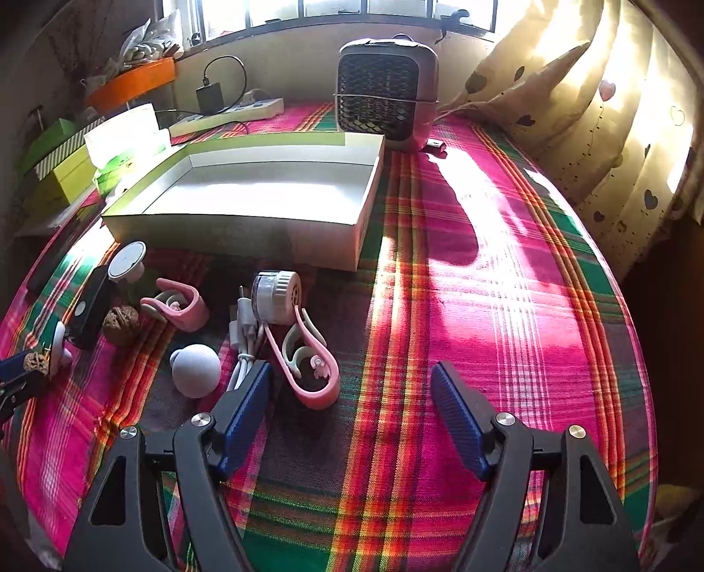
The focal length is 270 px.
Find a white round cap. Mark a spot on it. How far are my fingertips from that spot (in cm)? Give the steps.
Where the fingertips would meet: pixel (351, 369), depth ≈ 12.9 cm
White round cap: pixel (275, 291), depth ≈ 12.2 cm
Forward = object depth - fingertip depth = 12.2 - 12.9 = -0.7 cm
Right of the fingertips ≈ -3.5 cm
Down from the fingertips ≈ -3.8 cm
Total distance = sqrt(forward^2 + right^2 + down^2) = sqrt((-0.7)^2 + (-3.5)^2 + (-3.8)^2) = 5.2 cm
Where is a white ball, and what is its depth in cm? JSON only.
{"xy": [194, 364], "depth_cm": 10.2}
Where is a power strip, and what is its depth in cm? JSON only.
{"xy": [269, 108], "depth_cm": 38.9}
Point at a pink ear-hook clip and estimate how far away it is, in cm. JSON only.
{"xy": [179, 304], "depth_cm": 13.7}
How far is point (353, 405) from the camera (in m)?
0.114
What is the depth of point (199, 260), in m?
0.171
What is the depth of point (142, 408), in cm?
10.6
